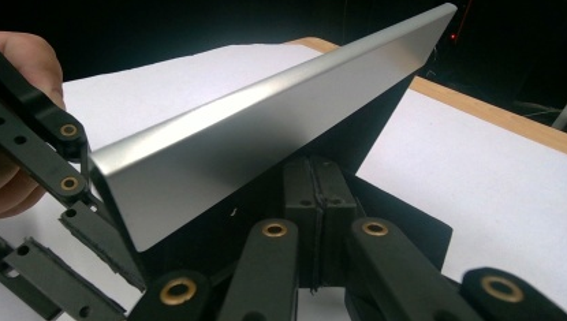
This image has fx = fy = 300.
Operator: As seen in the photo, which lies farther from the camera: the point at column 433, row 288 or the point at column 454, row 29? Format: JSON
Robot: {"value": "point at column 454, row 29"}
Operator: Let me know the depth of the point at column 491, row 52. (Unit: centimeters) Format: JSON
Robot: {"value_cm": 144.4}
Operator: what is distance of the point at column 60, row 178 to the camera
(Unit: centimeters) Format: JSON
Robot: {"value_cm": 10.5}
